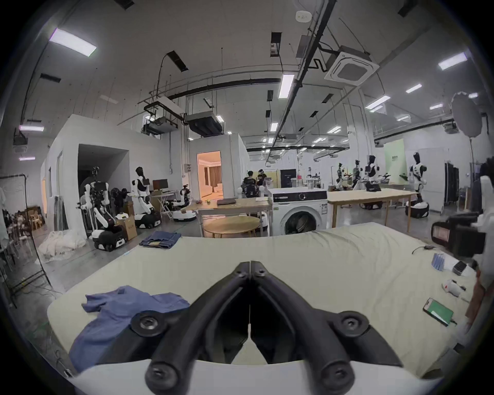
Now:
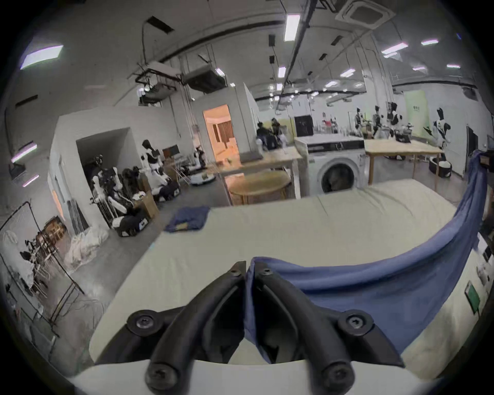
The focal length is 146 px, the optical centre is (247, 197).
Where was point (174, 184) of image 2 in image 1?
[157, 215]
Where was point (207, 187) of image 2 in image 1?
[186, 224]
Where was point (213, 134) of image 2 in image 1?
[203, 176]
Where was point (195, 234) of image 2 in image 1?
[165, 251]
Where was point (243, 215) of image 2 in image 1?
[206, 244]
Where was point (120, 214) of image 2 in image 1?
[100, 228]
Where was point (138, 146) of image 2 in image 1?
[131, 171]
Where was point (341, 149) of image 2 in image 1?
[304, 199]
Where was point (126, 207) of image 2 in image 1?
[108, 223]
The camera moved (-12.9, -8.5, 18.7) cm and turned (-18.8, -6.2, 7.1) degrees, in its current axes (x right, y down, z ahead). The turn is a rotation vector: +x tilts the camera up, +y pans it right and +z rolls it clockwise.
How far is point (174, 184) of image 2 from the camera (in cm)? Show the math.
Same point in image 1: (157, 215)
Lens distortion: too large to triangulate
Estimated depth ≈ 327.3 cm
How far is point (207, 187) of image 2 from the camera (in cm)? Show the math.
Same point in image 1: (186, 224)
Lens distortion: small
Corrected for the turn = (186, 224) rotated by (18.8, 6.2, -7.1) degrees = (205, 182)
Parallax in y = 182 - 187 = -5 px, too small to triangulate
Estimated depth ≈ 339.0 cm
